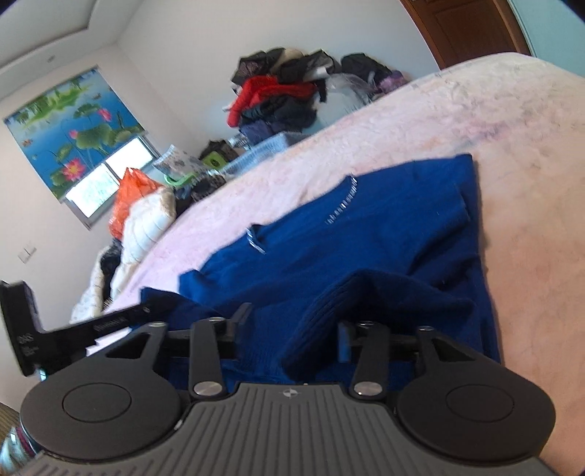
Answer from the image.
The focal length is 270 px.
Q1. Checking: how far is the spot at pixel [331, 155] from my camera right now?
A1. 0.51 m

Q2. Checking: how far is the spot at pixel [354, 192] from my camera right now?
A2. 0.34 m

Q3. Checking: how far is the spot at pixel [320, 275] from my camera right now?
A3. 0.25 m

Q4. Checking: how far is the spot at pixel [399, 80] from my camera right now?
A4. 1.62 m

